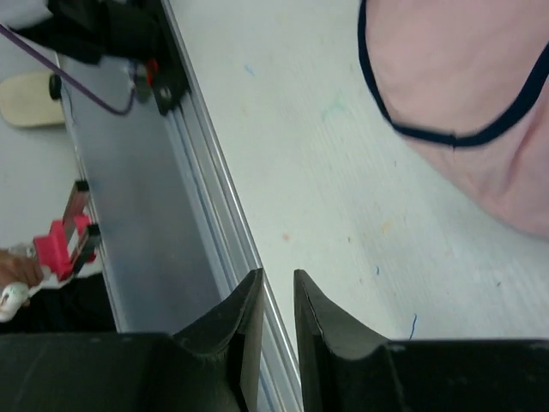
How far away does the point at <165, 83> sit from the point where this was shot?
16.5 in.
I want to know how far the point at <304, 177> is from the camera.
11.2 in.
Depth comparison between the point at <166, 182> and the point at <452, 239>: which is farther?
The point at <166, 182>.
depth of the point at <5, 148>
76.2 in.
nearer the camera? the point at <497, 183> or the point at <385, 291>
The point at <497, 183>.
